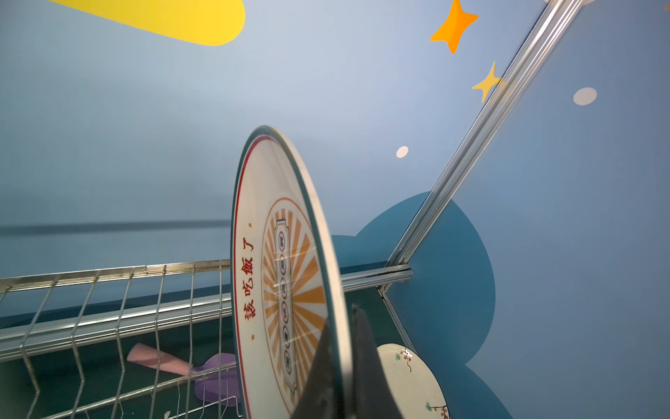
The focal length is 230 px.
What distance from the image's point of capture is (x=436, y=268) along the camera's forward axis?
605 mm

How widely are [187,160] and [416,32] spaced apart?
0.359 m

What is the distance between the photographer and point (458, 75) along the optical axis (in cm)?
41.3

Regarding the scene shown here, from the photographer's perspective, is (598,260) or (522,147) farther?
(522,147)

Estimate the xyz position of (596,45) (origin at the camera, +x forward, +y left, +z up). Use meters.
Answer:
(0.364, -0.405, 0.212)

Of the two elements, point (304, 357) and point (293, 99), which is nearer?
point (304, 357)

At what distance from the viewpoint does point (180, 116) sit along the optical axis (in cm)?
28.2

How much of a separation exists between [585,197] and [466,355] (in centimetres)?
38.8

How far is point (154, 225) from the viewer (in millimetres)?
355

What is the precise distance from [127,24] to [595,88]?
61.6cm

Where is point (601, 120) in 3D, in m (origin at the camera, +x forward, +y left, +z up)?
(0.358, -0.404, 0.101)

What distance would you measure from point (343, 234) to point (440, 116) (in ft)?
1.012

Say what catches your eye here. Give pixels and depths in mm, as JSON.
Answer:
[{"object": "sunburst plate", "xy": [276, 276], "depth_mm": 168}]

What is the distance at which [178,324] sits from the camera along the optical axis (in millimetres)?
417

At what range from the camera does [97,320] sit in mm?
367

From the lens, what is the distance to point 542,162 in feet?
1.378

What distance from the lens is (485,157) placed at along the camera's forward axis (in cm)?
50.4

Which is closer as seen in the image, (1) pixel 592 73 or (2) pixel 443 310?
(1) pixel 592 73
